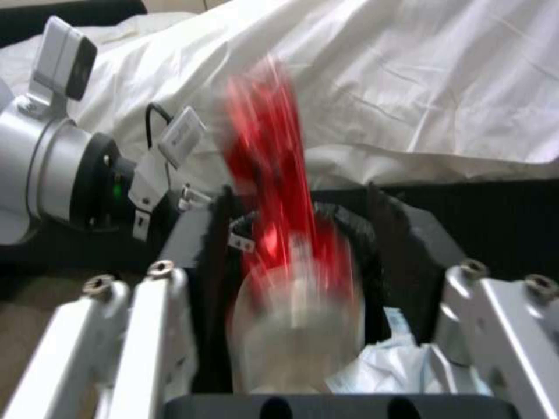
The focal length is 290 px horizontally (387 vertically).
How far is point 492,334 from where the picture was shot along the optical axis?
0.220ft

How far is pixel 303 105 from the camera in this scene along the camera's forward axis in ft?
1.18

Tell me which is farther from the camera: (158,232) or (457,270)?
(158,232)

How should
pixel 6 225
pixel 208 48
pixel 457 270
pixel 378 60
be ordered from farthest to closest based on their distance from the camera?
pixel 208 48, pixel 378 60, pixel 6 225, pixel 457 270

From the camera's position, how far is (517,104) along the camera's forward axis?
0.875ft

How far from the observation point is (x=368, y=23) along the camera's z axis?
0.31m

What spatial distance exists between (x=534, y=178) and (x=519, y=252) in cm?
7.8

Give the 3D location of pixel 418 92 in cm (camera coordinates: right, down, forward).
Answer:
(14.8, -9.3, 30.1)

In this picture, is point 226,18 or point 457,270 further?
point 226,18

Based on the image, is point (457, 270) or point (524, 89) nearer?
point (457, 270)

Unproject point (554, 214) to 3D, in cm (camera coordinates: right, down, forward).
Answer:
(30.4, 0.6, 31.2)

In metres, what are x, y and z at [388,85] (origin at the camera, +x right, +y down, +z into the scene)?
(0.120, -0.103, 0.313)

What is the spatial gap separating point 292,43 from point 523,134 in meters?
0.25

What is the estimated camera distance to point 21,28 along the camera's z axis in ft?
4.38

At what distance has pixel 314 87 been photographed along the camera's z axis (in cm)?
34.7

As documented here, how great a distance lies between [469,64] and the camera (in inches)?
11.01

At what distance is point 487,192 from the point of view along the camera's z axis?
12.82 inches

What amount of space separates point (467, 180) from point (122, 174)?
0.36 metres

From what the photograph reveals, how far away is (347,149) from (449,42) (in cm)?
13.3

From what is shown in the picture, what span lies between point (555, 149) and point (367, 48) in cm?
18.6

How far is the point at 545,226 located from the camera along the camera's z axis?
31.9 cm

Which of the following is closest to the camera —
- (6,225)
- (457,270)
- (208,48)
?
(457,270)

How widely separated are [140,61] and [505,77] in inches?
19.95
